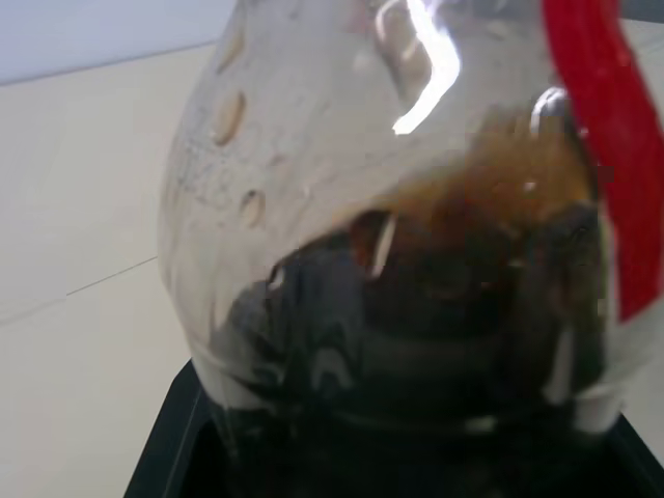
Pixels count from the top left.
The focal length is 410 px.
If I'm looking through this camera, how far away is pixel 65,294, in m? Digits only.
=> 0.19
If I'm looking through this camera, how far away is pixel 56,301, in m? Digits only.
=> 0.18
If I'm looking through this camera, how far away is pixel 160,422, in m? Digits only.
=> 0.06
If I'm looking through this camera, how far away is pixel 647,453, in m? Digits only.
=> 0.06
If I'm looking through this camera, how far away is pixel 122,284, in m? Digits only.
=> 0.19
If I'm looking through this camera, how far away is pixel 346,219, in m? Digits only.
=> 0.14
